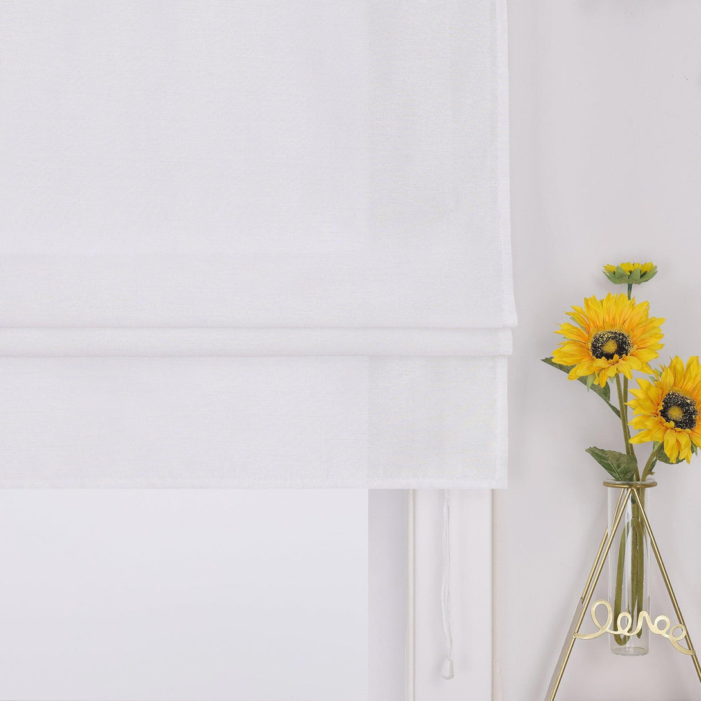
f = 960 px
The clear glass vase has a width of 3 centimetres.
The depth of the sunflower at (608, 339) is 81 centimetres.
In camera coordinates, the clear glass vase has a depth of 83 centimetres.
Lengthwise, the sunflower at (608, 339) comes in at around 10 centimetres.
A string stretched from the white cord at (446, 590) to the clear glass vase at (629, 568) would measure 16 centimetres.
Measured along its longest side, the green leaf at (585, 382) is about 8 centimetres.
